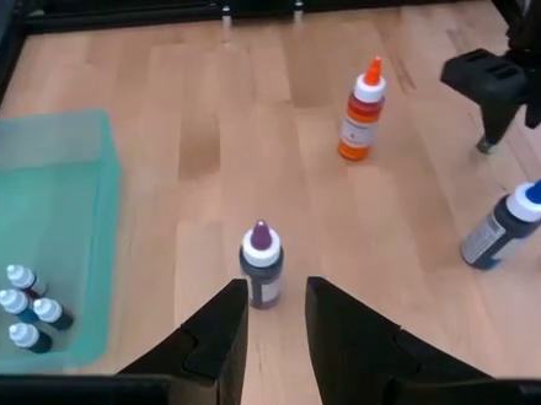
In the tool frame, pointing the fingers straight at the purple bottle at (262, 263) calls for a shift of 0.3 cm right and 6.9 cm down.
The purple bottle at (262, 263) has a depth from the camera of 28.9 cm.
